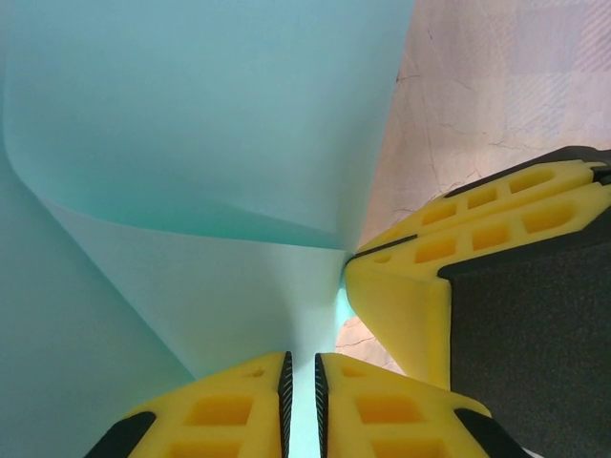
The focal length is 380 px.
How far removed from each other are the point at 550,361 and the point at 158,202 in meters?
0.081

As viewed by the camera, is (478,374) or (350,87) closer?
(478,374)

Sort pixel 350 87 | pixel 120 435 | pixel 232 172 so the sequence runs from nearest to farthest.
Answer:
pixel 120 435
pixel 232 172
pixel 350 87

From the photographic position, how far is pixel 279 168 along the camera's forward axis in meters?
0.092

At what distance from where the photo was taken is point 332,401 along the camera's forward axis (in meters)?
0.067

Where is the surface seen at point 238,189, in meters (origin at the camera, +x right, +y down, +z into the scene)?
(-0.014, -0.009, 0.085)

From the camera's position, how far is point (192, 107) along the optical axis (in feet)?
0.240

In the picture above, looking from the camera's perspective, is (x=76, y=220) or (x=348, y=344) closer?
(x=76, y=220)

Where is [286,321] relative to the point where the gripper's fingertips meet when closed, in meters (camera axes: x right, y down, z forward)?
(-0.004, -0.011, 0.005)

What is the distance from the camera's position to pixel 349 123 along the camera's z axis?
0.107 metres

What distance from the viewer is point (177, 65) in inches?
2.73

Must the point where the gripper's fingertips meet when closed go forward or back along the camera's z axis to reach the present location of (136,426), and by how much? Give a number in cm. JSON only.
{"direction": "back", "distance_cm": 3.2}

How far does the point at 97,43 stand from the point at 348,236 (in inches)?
3.24

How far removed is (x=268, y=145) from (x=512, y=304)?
0.061 m

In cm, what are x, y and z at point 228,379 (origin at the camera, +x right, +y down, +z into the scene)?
(-1.4, 3.0, 7.5)

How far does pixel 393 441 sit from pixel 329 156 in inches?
2.79

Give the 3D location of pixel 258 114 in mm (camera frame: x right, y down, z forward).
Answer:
(-9, -26, 84)

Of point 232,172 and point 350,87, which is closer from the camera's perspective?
point 232,172

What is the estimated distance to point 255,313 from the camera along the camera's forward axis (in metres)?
0.090

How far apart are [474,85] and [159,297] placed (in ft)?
0.489

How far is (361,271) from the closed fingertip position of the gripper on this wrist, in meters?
0.029

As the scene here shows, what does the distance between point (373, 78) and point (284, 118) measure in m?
0.036

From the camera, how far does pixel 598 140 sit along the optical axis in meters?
0.377

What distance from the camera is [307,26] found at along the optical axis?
0.088 m

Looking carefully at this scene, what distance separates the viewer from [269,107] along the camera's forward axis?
0.282 feet

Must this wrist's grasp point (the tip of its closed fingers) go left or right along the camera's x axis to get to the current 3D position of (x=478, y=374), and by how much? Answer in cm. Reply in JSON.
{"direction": "right", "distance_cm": 3.6}

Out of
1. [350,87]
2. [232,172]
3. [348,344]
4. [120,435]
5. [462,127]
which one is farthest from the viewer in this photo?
[462,127]
